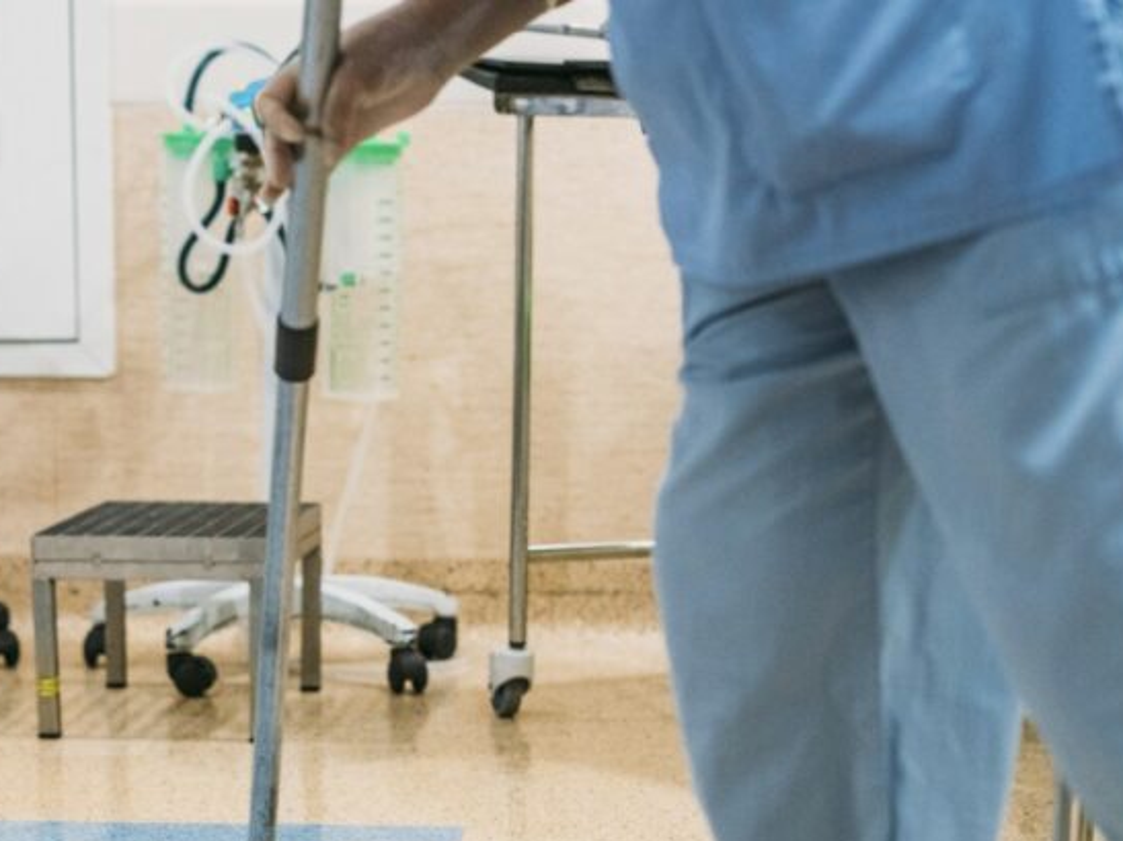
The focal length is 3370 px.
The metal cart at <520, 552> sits 4.48 m from the camera.
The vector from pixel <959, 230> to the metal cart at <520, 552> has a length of 2.29 m.
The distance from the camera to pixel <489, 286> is 5.24 m.
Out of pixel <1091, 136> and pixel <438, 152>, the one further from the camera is pixel <438, 152>.
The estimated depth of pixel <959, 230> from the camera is 2.21 m.
